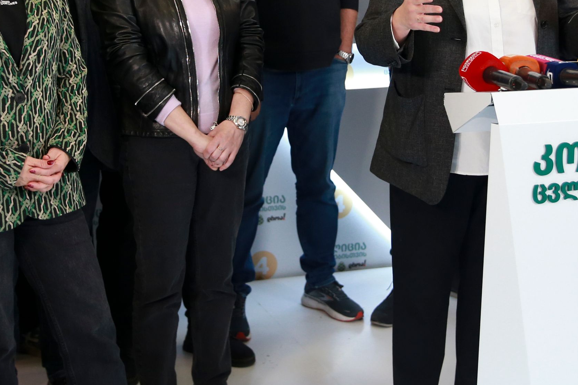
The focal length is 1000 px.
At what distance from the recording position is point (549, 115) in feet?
7.01

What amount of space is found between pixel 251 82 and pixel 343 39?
118cm

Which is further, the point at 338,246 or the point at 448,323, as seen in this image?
the point at 338,246

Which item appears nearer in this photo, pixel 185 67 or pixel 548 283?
pixel 548 283

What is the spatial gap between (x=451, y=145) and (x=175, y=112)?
776 mm

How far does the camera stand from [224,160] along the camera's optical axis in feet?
9.59

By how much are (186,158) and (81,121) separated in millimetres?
341

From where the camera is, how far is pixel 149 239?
295 centimetres

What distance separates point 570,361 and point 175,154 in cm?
125

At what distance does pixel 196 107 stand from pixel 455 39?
77 cm

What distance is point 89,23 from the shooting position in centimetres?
304

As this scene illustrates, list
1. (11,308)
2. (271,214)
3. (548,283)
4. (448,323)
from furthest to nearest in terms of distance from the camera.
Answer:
(271,214), (448,323), (11,308), (548,283)

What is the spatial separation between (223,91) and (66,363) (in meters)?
0.87

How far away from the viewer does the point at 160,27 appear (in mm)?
2846

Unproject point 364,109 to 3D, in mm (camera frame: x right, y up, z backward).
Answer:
(360, 396, -4764)

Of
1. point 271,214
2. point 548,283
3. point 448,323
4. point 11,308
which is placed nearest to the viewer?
point 548,283

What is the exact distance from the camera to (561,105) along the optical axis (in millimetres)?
2145

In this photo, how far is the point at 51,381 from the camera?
11.2 ft

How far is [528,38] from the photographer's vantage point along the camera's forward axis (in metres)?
2.75

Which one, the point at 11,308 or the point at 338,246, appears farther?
the point at 338,246

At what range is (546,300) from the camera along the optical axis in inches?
88.2

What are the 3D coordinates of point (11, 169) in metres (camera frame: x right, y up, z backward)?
(-0.68, 0.06, -2.54)

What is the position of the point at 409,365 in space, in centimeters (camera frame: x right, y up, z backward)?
(35, -50, -295)
